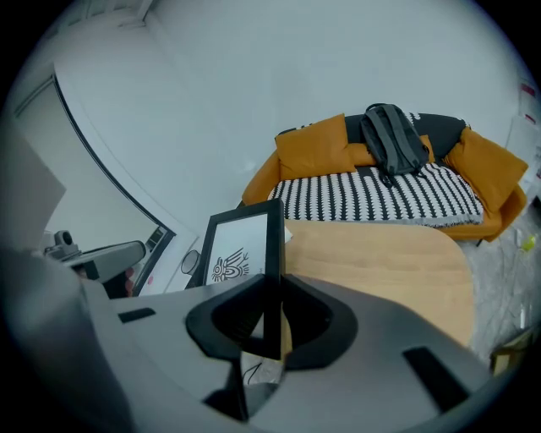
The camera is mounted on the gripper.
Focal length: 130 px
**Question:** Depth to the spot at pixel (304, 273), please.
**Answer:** I'd say 0.394 metres.

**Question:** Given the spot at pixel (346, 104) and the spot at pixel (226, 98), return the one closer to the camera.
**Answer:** The nearer one is the spot at pixel (346, 104).

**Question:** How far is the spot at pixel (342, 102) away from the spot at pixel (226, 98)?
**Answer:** Approximately 0.967 metres.

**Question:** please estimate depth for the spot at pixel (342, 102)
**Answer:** 0.632 metres.

